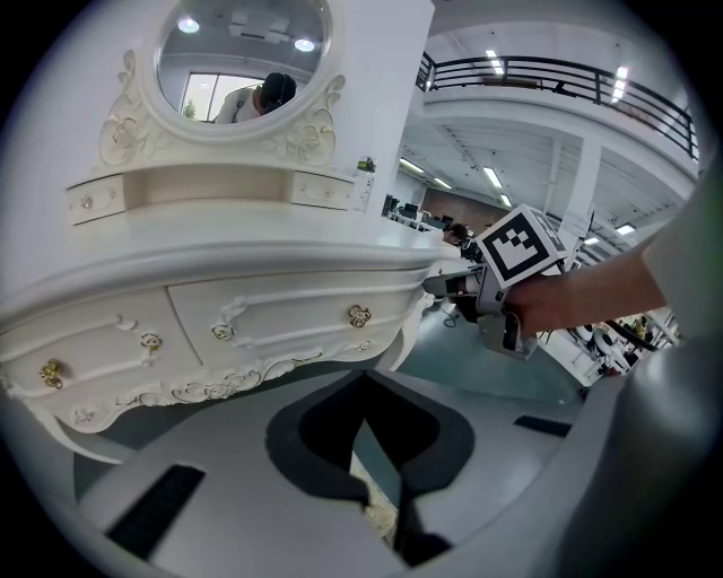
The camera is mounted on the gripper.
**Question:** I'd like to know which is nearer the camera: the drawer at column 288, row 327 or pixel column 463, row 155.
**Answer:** That would be the drawer at column 288, row 327.

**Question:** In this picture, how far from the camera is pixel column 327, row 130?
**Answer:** 391mm, roughly.

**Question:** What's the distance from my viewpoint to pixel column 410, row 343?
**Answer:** I'd estimate 492mm.

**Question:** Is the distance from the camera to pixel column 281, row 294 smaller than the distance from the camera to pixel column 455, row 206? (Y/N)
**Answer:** Y

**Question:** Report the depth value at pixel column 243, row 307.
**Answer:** I'd say 150mm.

